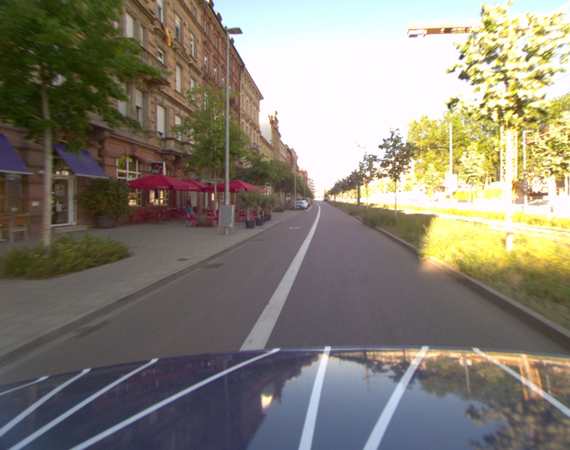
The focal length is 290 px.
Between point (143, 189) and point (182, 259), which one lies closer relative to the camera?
point (182, 259)

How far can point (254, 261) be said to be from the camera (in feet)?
28.0

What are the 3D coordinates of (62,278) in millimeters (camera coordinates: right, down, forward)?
(-4253, 1000, 6504)

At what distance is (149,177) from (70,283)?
11.3 m

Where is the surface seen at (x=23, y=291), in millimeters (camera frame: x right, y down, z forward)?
(-4427, 1111, 5888)

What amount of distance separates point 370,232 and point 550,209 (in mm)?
13564

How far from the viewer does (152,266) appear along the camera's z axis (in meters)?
7.71

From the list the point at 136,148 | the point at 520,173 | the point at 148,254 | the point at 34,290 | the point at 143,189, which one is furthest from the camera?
the point at 520,173

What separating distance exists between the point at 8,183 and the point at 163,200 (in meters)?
10.2

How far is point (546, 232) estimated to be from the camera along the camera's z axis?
12.4m

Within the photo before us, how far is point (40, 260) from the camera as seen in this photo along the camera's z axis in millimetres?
6746

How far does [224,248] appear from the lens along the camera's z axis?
10.3 metres

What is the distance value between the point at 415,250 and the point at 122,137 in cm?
1554

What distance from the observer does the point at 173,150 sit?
2027 cm

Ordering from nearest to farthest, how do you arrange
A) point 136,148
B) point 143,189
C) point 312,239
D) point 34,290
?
point 34,290
point 312,239
point 143,189
point 136,148

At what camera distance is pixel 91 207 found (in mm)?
14060

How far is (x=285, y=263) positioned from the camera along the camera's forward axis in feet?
26.1

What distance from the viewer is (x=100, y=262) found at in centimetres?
720

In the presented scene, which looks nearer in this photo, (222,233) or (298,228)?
(222,233)

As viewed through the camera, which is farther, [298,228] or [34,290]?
[298,228]

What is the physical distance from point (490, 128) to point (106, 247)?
229ft

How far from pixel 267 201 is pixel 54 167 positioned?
10072 millimetres

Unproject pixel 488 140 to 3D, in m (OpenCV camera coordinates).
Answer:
(44.78, -18.41, 55.93)
